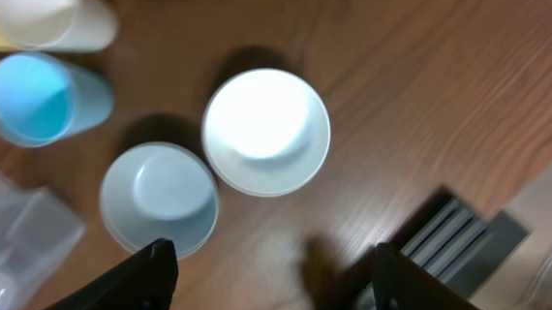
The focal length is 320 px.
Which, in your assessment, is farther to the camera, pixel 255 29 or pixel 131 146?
pixel 131 146

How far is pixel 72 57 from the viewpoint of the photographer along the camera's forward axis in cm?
33.2

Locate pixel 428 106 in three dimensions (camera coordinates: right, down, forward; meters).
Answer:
(0.160, -0.052, 0.332)

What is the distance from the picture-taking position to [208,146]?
0.999 feet

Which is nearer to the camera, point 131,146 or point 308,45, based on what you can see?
point 308,45

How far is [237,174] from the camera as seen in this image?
323 mm

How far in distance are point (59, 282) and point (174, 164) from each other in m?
0.214

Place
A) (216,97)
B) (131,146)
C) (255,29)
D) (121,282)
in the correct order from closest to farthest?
(121,282)
(216,97)
(255,29)
(131,146)

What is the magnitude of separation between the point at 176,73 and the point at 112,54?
0.236 feet

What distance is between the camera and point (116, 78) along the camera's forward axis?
335 millimetres

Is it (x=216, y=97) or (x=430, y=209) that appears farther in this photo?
(x=430, y=209)

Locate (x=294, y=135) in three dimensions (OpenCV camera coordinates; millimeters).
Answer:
(20, -21, 338)

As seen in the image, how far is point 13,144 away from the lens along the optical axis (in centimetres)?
35.0

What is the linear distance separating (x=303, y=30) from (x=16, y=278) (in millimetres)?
341

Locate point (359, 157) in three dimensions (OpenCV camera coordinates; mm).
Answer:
(91, 3, 343)

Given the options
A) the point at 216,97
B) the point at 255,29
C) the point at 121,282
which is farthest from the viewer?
the point at 255,29

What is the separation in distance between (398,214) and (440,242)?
50mm

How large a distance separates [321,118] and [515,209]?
0.804 feet

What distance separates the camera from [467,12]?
31.4 centimetres

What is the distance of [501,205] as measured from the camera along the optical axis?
1.143ft

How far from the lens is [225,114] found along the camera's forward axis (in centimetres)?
32.7

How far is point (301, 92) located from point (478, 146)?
200 millimetres

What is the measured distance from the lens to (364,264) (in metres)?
0.365
